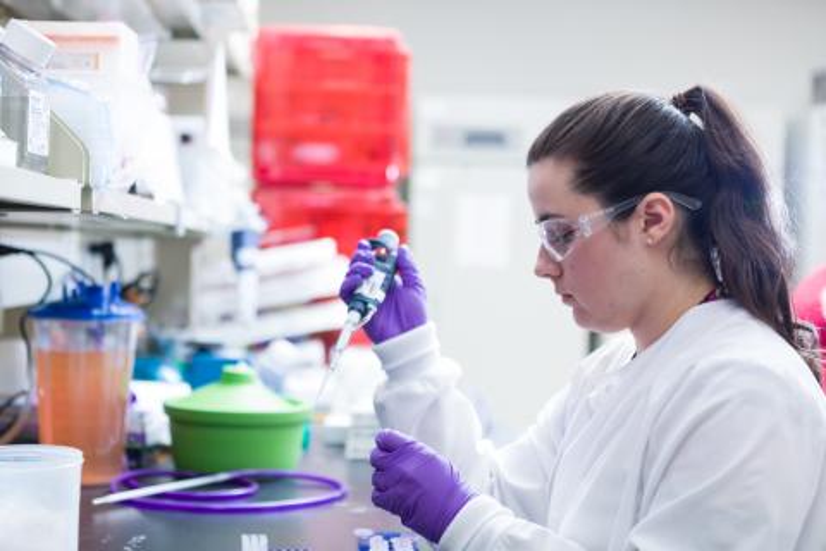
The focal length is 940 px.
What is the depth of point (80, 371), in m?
1.37
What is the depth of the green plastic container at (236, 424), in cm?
145.5
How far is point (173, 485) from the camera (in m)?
1.39
